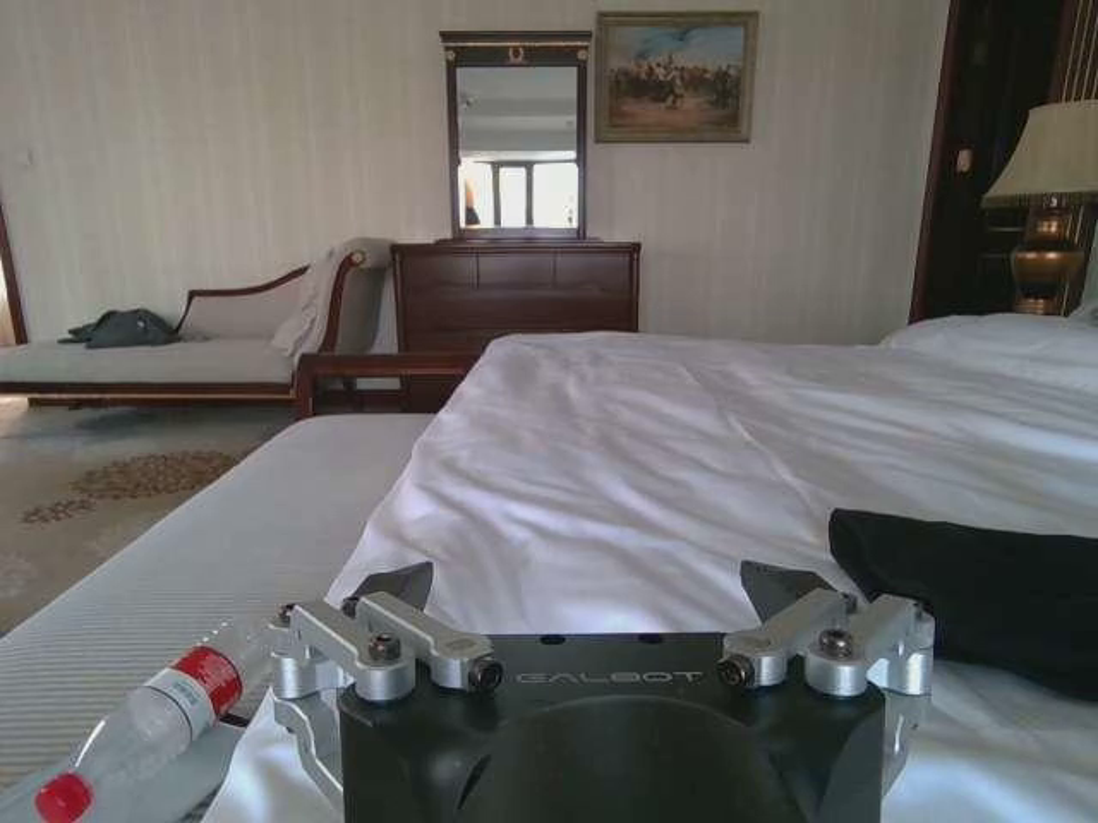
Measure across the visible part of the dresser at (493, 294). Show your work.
Real span ~ 113.3 cm
Edge pixels: (396, 297), (636, 291)
Span in pixels = sqrt((636 - 396)**2 + (297 - 291)**2) = 240 px
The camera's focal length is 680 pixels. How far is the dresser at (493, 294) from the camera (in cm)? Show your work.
Depth = focal length * real span / span in pixels = 680 * 113.3 / 240 = 321.0 cm
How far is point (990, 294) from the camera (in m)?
3.489
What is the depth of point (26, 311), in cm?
363.1
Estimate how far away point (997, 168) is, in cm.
337.9
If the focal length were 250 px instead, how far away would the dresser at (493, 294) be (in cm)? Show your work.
Depth = focal length * real span / span in pixels = 250 * 113.3 / 240 = 118.0 cm
